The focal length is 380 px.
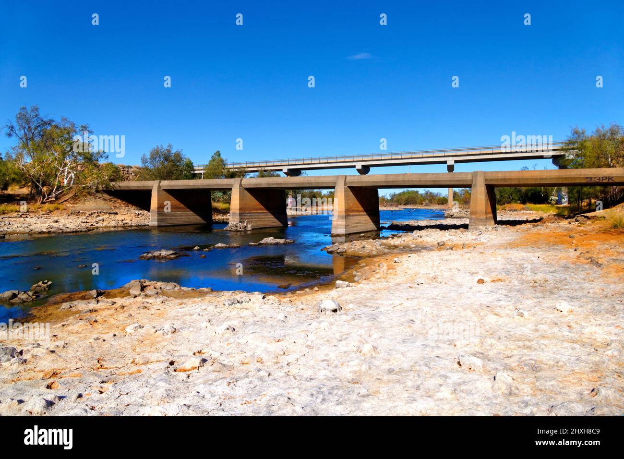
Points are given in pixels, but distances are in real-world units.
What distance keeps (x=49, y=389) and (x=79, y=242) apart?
3450cm

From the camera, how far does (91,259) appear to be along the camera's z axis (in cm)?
2620

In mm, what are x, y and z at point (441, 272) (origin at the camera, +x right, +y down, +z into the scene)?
(5296, 1752, 15312)

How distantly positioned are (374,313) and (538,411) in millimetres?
5179

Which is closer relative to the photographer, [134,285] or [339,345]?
[339,345]

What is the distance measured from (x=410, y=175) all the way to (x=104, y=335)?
38346mm

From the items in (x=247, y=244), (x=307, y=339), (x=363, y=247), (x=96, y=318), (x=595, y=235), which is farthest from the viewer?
(x=247, y=244)

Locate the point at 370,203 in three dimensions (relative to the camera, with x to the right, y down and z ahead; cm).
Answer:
(774, -341, 4984)

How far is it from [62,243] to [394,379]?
122 feet

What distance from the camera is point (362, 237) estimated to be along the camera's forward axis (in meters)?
41.4

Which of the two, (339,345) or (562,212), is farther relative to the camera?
(562,212)

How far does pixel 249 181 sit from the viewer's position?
52.2m

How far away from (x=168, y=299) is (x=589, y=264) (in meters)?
15.8

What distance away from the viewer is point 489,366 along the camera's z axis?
5996 mm

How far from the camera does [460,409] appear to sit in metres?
4.75

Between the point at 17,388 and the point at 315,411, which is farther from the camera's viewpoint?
the point at 17,388

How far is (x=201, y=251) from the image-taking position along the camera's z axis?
3045cm

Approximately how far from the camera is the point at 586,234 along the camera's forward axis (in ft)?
78.4

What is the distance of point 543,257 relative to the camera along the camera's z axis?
16891 mm

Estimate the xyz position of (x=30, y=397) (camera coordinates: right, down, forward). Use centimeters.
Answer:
(-404, 241, 538)

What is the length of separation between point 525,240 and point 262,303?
19.8m

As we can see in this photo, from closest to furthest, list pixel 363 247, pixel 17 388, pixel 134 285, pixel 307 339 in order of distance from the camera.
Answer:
pixel 17 388, pixel 307 339, pixel 134 285, pixel 363 247
